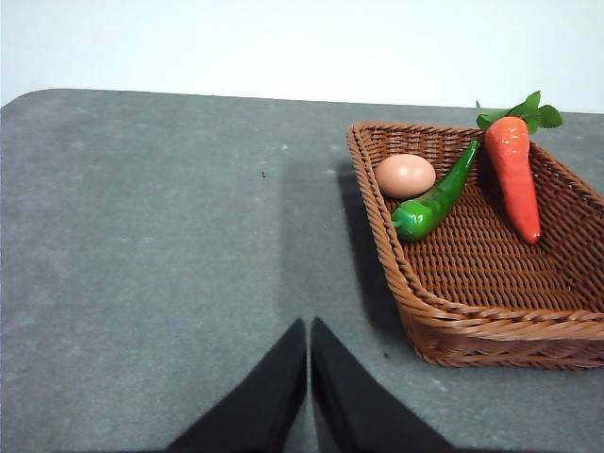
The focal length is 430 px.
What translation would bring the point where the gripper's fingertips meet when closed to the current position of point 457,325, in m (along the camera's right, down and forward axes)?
(0.072, 0.019, 0.090)

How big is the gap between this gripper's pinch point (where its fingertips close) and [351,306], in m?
0.191

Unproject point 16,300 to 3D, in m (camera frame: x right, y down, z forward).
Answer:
(-0.197, 0.050, 0.290)

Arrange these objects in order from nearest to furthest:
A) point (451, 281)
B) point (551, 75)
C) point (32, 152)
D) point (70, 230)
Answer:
point (451, 281)
point (70, 230)
point (32, 152)
point (551, 75)

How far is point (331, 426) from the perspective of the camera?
8.6 cm

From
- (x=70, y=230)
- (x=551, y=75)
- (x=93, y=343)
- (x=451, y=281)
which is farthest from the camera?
(x=551, y=75)

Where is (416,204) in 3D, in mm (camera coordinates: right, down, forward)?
(87, -18, 348)

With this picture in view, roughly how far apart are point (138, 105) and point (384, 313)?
1.682 ft

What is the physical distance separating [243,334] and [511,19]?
676 millimetres

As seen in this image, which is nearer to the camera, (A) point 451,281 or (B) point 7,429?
(B) point 7,429

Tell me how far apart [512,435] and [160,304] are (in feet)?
0.756

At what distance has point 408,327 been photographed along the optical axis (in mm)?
262

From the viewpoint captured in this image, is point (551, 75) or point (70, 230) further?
point (551, 75)

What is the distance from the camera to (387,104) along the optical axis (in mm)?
744

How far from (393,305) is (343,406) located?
24.5cm

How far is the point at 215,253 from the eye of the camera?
0.351 m

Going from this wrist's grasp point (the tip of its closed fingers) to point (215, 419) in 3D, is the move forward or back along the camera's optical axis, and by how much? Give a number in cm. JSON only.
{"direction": "back", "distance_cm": 4.9}

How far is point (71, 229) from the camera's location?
362 millimetres

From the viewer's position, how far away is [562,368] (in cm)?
27.2

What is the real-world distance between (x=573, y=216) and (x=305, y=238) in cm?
22.3

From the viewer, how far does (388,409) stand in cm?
7.6

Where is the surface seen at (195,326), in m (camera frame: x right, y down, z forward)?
(-0.075, 0.065, 0.283)

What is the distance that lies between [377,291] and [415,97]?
51.5cm

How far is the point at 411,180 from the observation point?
406mm

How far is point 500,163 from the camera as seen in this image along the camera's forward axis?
16.23 inches

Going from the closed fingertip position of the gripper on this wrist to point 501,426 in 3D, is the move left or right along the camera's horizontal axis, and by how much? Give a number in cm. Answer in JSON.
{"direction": "right", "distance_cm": 10.6}

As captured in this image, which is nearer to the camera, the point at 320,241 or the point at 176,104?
the point at 320,241
